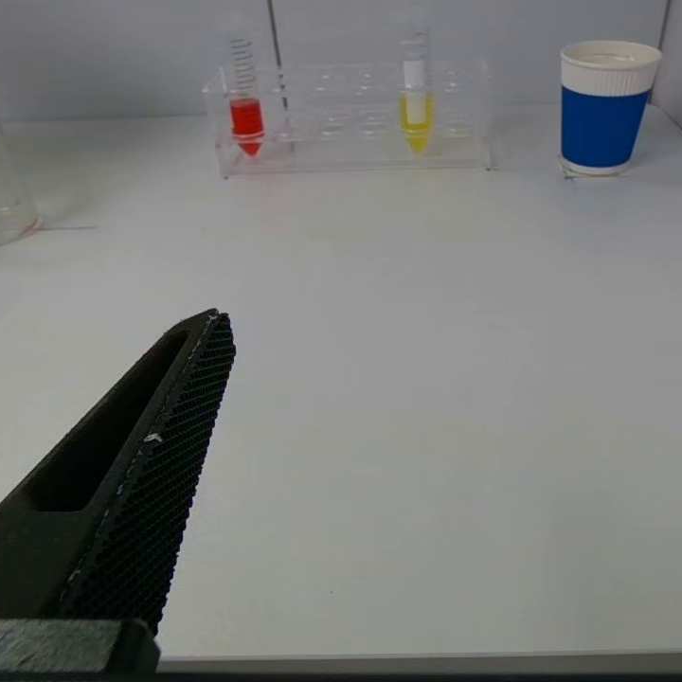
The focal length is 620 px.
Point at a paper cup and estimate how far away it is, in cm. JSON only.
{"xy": [607, 67], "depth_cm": 45.6}
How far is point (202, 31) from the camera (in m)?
0.627
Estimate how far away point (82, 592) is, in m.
0.068
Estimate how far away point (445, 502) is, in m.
0.264
